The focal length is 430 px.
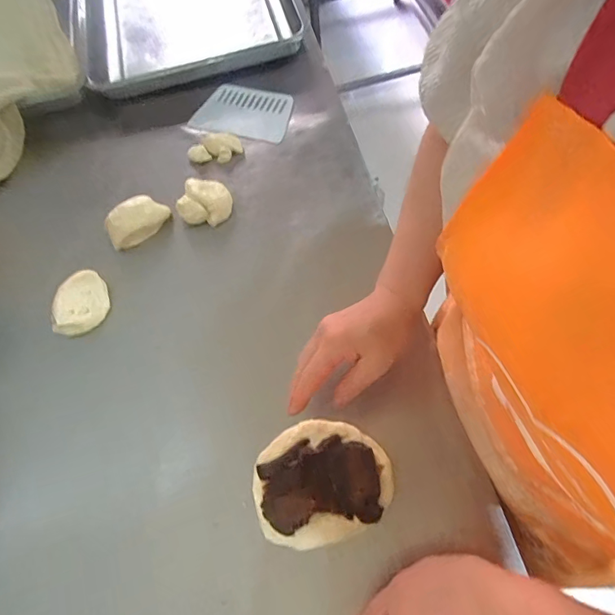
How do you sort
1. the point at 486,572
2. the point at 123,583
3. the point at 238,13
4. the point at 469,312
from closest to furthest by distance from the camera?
1. the point at 469,312
2. the point at 486,572
3. the point at 123,583
4. the point at 238,13

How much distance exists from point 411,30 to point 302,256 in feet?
4.940

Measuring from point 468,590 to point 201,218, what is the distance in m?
0.520

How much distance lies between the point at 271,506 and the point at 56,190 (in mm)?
573

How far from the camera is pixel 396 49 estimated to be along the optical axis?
65.03 inches

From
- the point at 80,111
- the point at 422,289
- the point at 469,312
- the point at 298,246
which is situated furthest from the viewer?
the point at 80,111

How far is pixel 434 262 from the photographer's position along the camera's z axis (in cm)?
42.2

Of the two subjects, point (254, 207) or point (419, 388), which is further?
point (254, 207)

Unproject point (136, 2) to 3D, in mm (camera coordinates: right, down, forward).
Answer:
(-325, -582, 798)

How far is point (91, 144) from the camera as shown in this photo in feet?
2.272

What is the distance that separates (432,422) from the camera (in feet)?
1.716

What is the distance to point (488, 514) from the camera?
1.528ft

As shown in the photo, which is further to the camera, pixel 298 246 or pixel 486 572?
pixel 298 246

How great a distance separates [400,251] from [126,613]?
0.476 meters

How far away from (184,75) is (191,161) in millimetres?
148

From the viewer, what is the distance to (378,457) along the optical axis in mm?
471

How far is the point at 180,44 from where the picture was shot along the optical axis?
110.8cm

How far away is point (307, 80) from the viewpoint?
2.407 feet

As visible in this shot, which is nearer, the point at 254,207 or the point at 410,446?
the point at 410,446

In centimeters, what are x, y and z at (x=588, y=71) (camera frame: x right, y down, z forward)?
(12.3, -10.3, 17.8)

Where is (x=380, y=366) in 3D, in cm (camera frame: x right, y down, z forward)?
(6.8, 5.4, 40.3)

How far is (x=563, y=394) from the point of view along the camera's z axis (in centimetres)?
21.2

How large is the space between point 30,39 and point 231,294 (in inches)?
26.61
